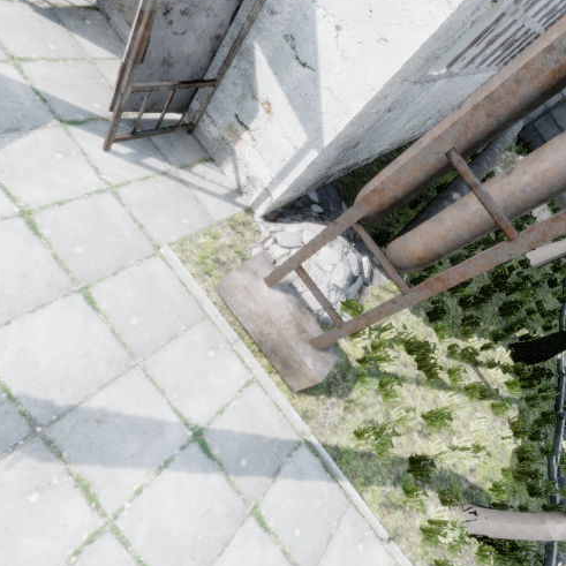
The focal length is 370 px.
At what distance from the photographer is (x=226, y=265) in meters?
5.26

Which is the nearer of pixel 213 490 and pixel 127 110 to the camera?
pixel 213 490

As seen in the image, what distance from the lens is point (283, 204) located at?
6.36 metres

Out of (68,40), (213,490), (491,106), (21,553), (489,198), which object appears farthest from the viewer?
(68,40)

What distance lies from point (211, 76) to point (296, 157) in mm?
1746

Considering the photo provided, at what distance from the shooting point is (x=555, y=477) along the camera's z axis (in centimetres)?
740

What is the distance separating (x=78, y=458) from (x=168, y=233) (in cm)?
268

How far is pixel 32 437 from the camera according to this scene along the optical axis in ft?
11.2

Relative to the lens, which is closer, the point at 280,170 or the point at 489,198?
the point at 489,198

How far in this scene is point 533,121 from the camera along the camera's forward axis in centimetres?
2000

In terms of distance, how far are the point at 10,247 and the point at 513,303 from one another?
10.7 meters

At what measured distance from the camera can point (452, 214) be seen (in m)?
4.61

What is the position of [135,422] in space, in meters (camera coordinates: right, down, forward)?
(-1.46, 1.38, 3.87)

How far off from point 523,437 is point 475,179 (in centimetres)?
682

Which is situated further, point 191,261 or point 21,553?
point 191,261

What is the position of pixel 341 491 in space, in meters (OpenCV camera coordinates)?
(0.77, 2.65, 4.79)

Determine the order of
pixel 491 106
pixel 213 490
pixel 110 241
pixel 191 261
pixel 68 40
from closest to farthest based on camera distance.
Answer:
1. pixel 491 106
2. pixel 213 490
3. pixel 110 241
4. pixel 191 261
5. pixel 68 40

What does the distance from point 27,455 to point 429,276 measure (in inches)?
292

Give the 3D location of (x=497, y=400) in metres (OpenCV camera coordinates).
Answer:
(4.59, 2.49, 7.66)

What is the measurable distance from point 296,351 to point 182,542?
2160 mm

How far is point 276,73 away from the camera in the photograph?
4652 mm

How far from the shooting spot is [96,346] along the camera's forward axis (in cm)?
396

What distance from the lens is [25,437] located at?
338cm
